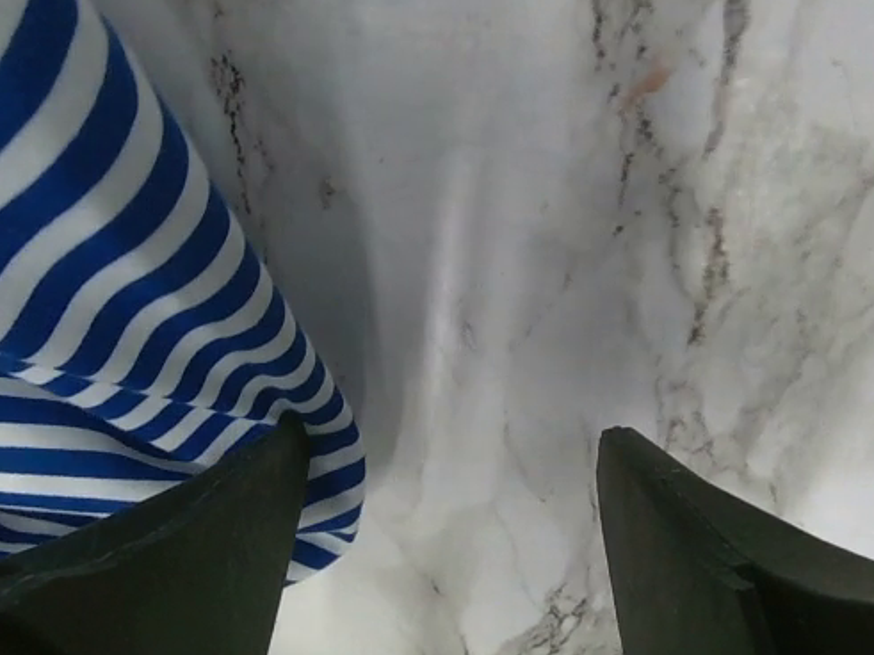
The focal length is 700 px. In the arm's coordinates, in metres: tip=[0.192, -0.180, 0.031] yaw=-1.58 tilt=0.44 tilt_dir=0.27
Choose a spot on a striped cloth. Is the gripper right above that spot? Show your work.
Striped cloth: at (107, 340)
Spot straight below the gripper: (469, 401)
Gap right in the picture ≈ -0.055 m
Gap up in the picture ≈ 0.033 m
Picture right, in the arm's axes = (cos(yaw), sin(yaw)) = (cos(-1.58), sin(-1.58)) = (-0.009, -1.000)
Picture up, in the arm's axes = (-sin(yaw), cos(yaw)) = (1.000, -0.009)
Move = gap right · picture right + gap up · picture up = -0.055 · (-0.009, -1.000) + 0.033 · (1.000, -0.009) = (0.033, 0.055) m
New position = tip + move = (0.192, -0.180) + (0.033, 0.055) = (0.225, -0.125) m
Distance to move = √(0.033² + 0.055²) = 0.064 m
Lined up (within 0.02 m)? 0.064 ≥ 0.02, so no
